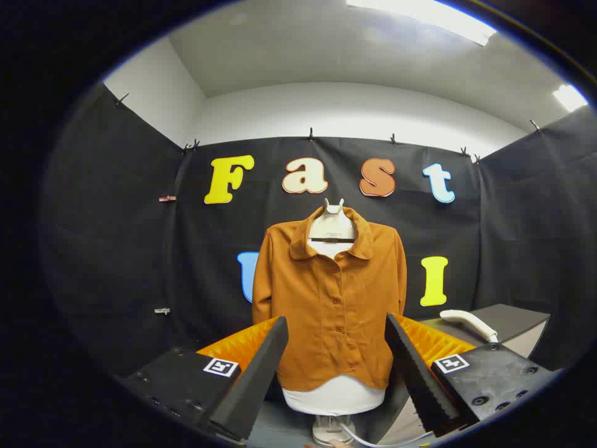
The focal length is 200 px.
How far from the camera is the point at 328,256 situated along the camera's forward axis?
0.513 m

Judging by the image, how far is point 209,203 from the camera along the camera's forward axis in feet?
3.185

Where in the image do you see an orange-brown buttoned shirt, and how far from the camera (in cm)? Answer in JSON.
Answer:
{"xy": [331, 298], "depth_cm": 49.3}

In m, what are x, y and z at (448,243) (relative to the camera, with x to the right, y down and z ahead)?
(0.831, 0.120, 0.910)

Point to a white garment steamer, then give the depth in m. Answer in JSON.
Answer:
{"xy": [468, 323], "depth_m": 0.400}

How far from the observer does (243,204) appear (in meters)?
0.969

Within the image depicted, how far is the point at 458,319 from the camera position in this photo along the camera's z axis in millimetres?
427

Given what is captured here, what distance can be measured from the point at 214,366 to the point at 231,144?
121.7cm

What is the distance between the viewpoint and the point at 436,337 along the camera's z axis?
8.2cm

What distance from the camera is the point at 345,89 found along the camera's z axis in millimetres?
1505

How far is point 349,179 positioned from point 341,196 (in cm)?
12.1

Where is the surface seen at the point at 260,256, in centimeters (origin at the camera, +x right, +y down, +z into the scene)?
(-10.5, 10.1, 54.9)

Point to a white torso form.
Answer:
(334, 393)

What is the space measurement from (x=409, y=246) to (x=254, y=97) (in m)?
1.954

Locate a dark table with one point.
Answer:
[518, 318]

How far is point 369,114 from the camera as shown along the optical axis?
1.384 m

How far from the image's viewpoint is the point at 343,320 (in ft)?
1.527

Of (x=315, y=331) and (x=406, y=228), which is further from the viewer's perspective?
(x=406, y=228)

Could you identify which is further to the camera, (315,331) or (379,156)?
(379,156)

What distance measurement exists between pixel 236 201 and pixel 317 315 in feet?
2.359
